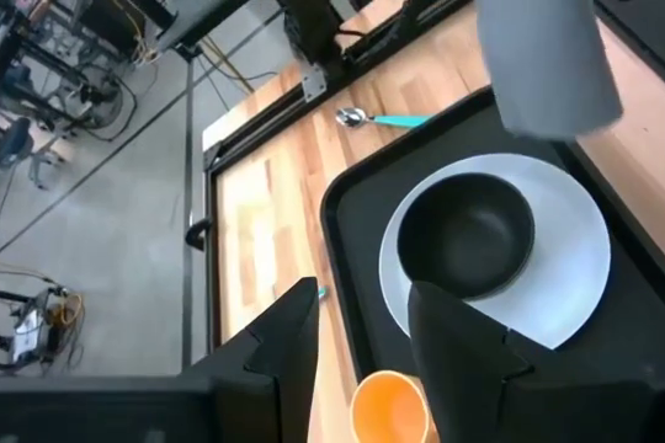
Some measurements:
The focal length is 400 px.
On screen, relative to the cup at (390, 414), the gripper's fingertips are higher.
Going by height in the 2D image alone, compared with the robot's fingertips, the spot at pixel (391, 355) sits lower.
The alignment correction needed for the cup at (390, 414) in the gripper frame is 6 centimetres to the right and 30 centimetres down.
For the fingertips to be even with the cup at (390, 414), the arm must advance 25 centimetres.
